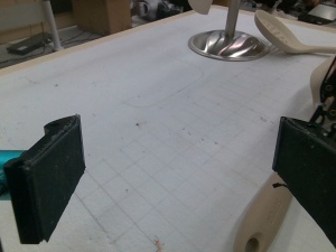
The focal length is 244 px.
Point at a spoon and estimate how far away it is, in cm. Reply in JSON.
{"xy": [287, 36], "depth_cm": 43.5}
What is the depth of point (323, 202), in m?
0.070
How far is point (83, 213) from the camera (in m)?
0.193
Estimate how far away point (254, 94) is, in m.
0.325
